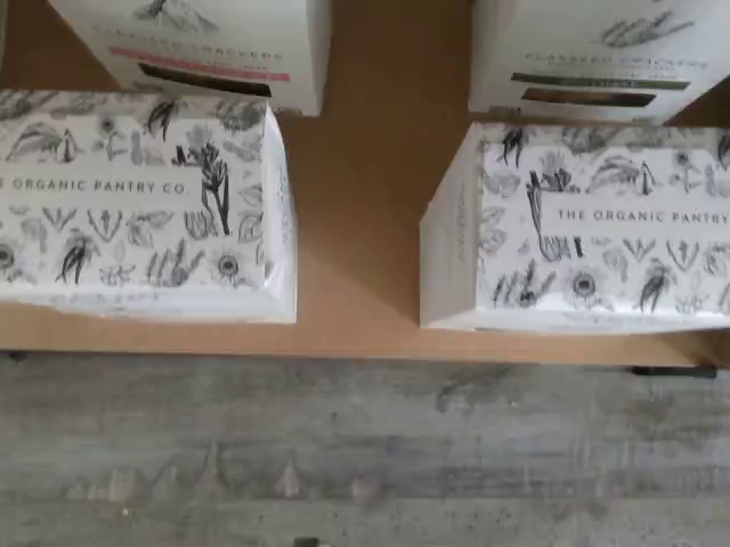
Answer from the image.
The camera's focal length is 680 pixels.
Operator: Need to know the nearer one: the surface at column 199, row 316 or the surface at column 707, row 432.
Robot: surface at column 199, row 316
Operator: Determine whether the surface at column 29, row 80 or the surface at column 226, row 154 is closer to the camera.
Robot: surface at column 226, row 154
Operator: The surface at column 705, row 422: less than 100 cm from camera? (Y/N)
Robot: Y
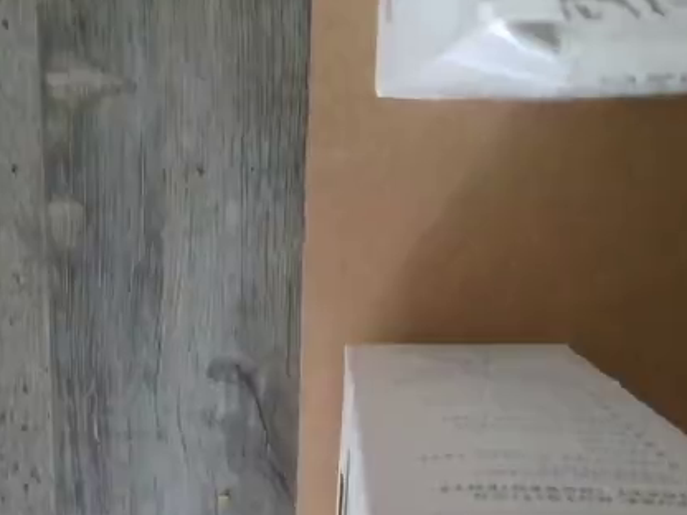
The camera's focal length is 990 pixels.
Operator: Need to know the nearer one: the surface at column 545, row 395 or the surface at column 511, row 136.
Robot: surface at column 545, row 395
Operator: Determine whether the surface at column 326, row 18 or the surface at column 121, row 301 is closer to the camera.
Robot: surface at column 326, row 18
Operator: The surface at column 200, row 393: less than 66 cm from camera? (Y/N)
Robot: Y
